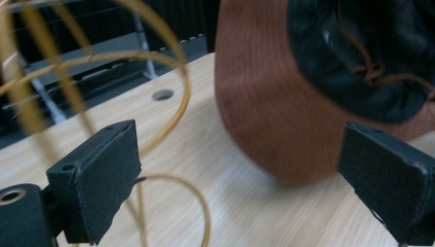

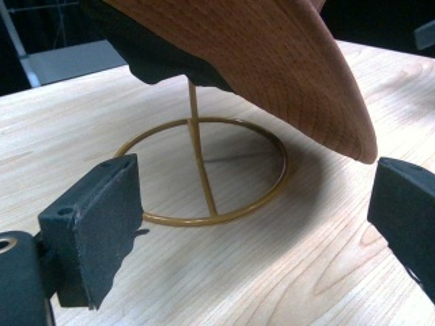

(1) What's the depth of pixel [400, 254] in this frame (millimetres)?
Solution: 84
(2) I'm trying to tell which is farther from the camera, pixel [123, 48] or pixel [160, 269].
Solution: pixel [160, 269]
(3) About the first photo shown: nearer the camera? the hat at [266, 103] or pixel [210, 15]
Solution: hat at [266, 103]
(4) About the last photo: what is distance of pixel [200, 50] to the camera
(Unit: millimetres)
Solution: 138
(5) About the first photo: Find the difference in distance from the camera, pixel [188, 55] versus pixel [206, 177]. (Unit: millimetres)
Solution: 1913
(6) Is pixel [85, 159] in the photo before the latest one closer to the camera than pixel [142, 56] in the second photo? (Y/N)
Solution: Y
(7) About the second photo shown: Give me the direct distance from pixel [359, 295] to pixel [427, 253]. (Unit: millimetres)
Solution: 98
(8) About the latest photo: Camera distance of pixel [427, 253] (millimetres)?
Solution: 74
